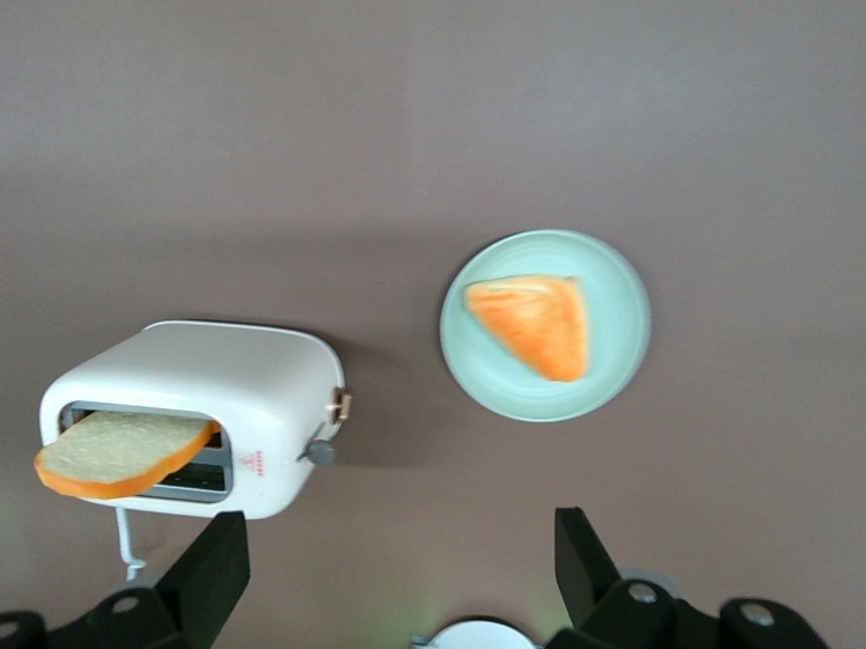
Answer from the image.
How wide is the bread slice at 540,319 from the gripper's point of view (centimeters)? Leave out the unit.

10.1

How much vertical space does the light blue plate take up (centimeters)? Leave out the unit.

1.7

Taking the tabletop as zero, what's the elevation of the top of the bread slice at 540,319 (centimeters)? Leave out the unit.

3.8

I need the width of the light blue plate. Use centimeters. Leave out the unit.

20.9

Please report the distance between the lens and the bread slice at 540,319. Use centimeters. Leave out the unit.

50.2

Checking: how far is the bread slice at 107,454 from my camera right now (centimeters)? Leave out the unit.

39.3

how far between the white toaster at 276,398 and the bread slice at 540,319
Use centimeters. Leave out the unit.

25.1

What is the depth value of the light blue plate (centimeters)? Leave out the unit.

51.7

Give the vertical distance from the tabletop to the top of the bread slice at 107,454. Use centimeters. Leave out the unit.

22.5

